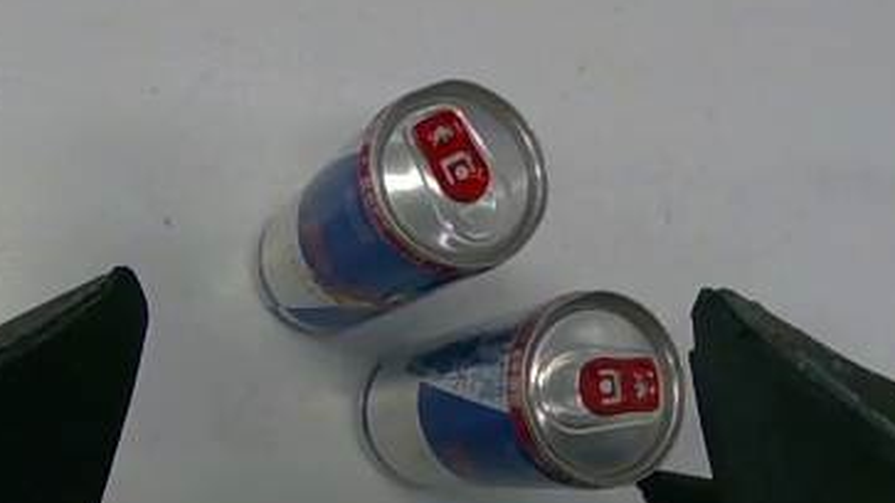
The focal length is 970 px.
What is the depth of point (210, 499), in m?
0.33
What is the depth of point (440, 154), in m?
0.25
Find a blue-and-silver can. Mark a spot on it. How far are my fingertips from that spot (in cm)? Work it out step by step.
Where the fingertips would meet: pixel (413, 306), depth ≈ 14.9 cm
Blue-and-silver can: pixel (437, 196), depth ≈ 24.9 cm
Forward = object depth - fingertip depth = 24.9 - 14.9 = 10.0 cm
Right of the fingertips ≈ 0.2 cm
Down from the fingertips ≈ -1.6 cm
Straight-line distance = √(forward² + right² + down²) = √(10.0² + 0.2² + (-1.6)²) = 10.1 cm
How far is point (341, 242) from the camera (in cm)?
26.6
